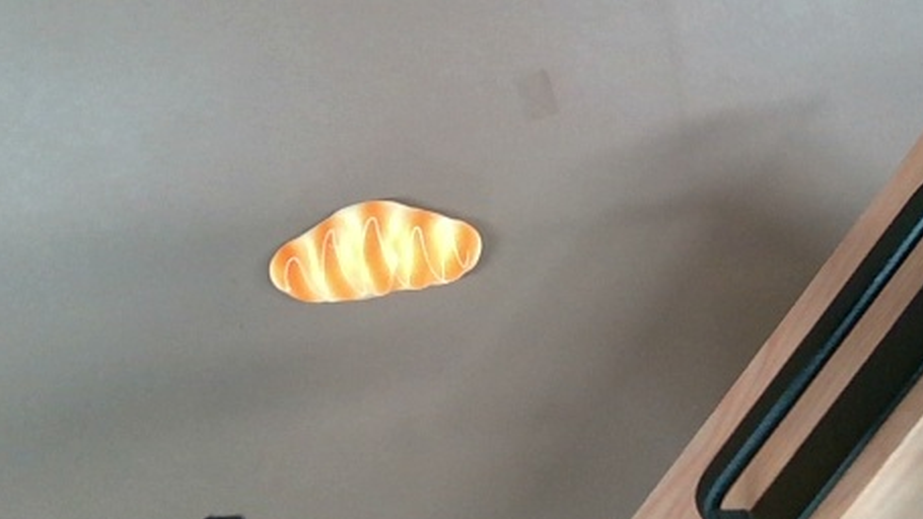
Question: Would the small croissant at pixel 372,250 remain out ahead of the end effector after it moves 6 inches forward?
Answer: Yes.

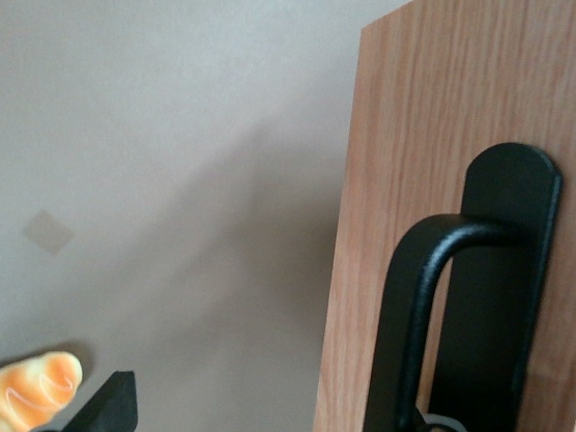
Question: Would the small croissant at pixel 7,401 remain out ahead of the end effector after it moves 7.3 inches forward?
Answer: No.

